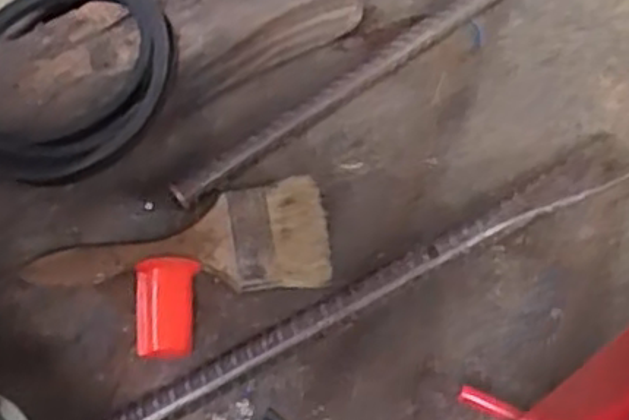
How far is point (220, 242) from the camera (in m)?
0.529
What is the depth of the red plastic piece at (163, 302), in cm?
52.7
